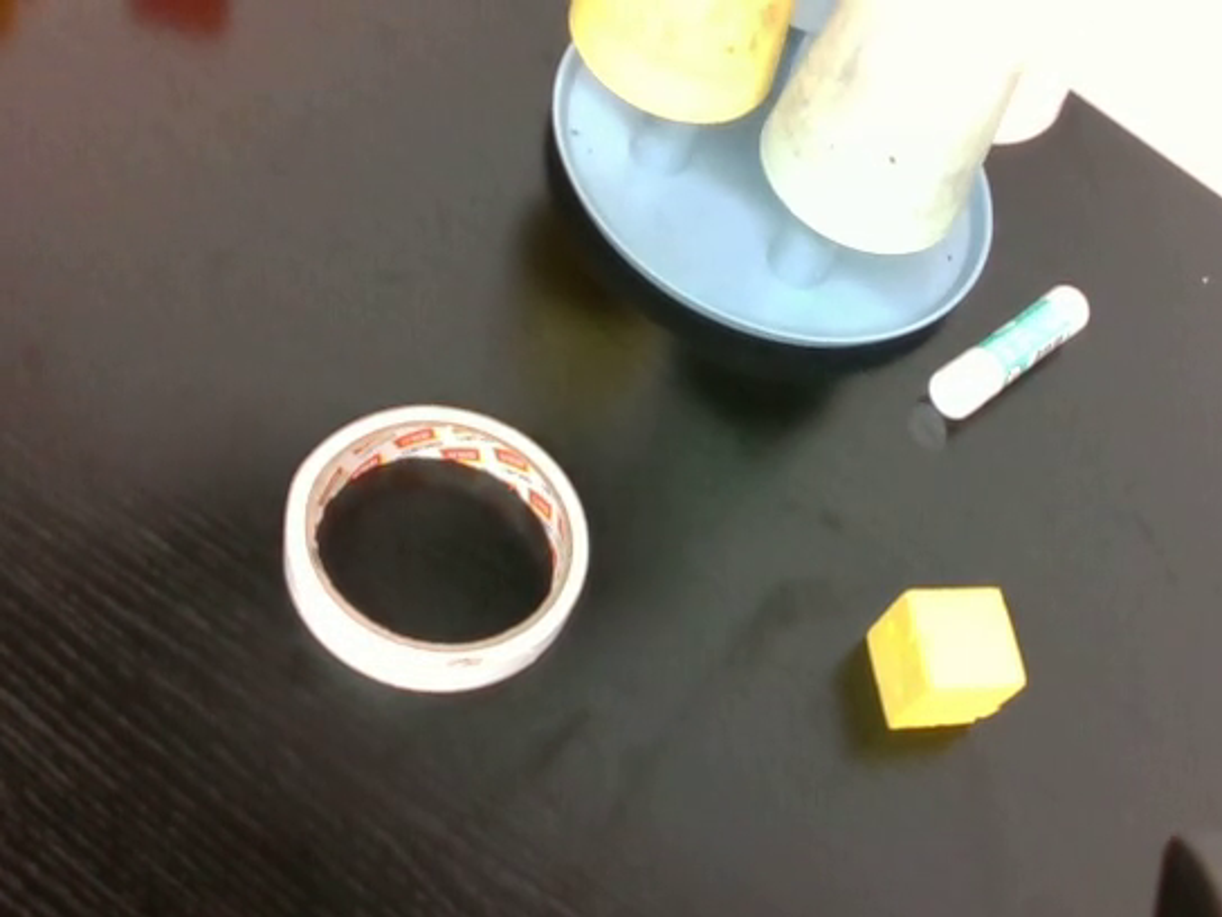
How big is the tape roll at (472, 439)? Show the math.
Real span ≈ 9.5 cm
Opposite edges: (284, 549), (589, 549)
Apparent span = 589 - 284 = 305 px
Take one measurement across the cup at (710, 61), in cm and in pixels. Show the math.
Real span ≈ 7.0 cm
Opposite edges: (585, 61), (778, 61)
Apparent span = 778 - 585 = 193 px
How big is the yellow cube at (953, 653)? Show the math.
Real span ≈ 5.0 cm
Opposite edges: (874, 673), (1016, 638)
Apparent span = sqrt((1016 - 874)^2 + (673 - 638)^2) = 146 px
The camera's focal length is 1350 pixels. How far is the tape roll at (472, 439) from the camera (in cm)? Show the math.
Distance from the camera = focal length * real span / apparent span = 1350 * 9.5 / 305 = 42.0 cm
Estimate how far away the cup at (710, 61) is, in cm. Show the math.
Distance from the camera = focal length * real span / apparent span = 1350 * 7.0 / 193 = 49.0 cm
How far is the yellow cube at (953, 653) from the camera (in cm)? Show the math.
Distance from the camera = focal length * real span / apparent span = 1350 * 5.0 / 146 = 46.2 cm
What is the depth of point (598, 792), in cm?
43.0
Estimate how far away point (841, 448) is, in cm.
52.9
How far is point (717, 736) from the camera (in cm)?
45.5
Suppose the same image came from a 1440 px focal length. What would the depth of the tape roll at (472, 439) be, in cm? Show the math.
Distance from the camera = focal length * real span / apparent span = 1440 * 9.5 / 305 = 44.9 cm
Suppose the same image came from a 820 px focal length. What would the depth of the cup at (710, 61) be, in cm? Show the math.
Distance from the camera = focal length * real span / apparent span = 820 * 7.0 / 193 = 29.7 cm
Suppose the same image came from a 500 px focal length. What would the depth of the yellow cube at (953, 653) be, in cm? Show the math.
Distance from the camera = focal length * real span / apparent span = 500 * 5.0 / 146 = 17.1 cm
